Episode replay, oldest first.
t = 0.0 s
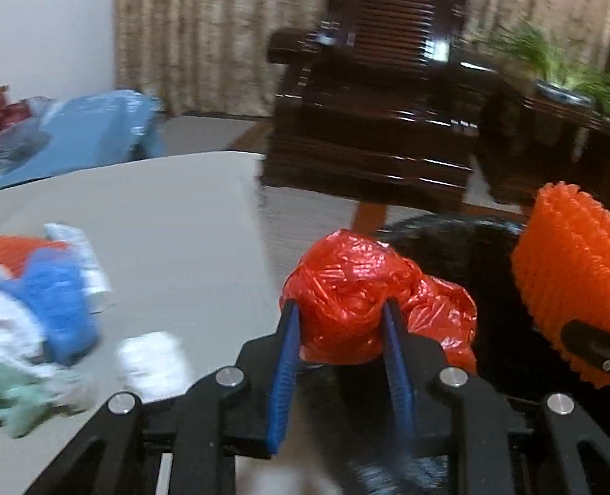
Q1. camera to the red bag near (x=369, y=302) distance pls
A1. 0.12 m

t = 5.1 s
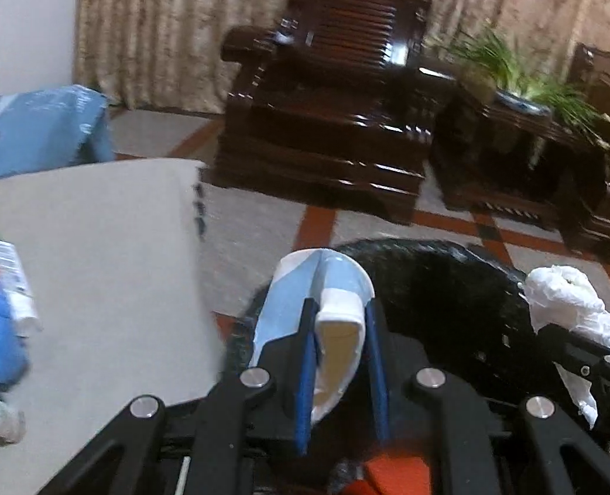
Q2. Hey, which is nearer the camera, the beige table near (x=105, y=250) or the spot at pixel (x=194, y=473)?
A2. the spot at pixel (x=194, y=473)

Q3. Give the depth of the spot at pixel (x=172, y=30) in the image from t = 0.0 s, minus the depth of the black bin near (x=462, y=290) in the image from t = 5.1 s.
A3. 1.57 m

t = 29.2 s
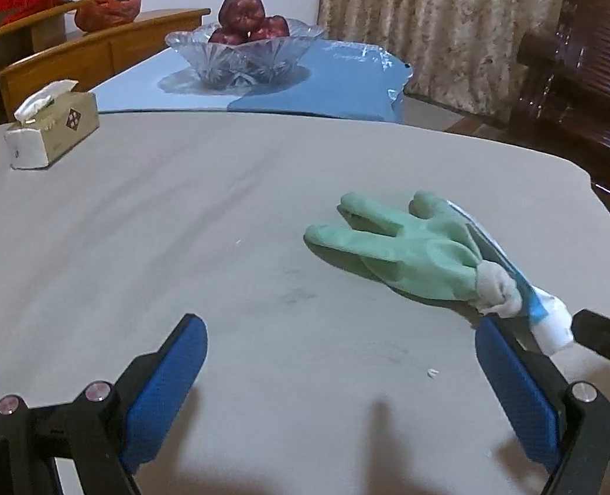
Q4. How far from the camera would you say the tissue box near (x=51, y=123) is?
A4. 0.34 m

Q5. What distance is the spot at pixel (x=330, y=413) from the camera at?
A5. 0.17 m

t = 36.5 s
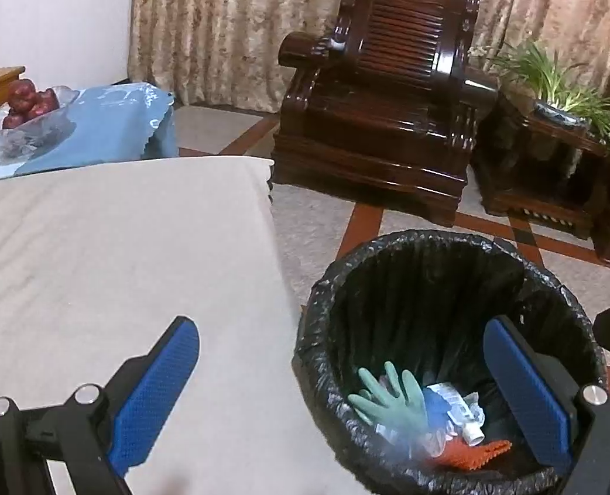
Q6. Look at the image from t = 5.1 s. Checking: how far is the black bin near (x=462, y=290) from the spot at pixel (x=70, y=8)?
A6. 2.75 m

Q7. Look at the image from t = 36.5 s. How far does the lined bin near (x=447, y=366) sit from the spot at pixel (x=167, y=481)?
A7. 0.45 m

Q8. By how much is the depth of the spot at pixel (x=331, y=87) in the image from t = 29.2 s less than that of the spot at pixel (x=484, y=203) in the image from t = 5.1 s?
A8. 1.01 m

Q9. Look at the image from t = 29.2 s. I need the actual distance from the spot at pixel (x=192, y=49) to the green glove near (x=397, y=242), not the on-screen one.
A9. 0.45 m

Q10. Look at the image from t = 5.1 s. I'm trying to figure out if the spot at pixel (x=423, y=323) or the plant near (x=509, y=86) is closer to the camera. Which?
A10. the spot at pixel (x=423, y=323)

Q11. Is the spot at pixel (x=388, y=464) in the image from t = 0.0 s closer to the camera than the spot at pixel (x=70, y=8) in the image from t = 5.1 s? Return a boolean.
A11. true

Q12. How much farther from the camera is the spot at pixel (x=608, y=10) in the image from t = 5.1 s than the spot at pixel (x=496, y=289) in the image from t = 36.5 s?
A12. 0.75 m

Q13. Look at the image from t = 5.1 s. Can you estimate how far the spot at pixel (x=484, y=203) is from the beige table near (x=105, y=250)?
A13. 1.61 m

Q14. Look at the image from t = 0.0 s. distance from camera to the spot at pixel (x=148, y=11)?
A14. 1.87 m

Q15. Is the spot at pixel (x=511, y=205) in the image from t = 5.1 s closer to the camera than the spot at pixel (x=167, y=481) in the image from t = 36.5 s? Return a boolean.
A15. false

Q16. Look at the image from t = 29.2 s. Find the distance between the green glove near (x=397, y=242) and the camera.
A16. 0.22 m

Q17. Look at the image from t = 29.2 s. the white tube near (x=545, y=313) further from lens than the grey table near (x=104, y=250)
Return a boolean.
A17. false

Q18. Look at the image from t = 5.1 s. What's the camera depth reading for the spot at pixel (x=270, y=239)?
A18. 1.21 m

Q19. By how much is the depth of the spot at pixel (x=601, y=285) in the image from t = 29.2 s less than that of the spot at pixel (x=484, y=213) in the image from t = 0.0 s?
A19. 1.14 m

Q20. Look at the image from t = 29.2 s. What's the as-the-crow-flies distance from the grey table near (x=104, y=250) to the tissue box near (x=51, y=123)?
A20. 0.23 m

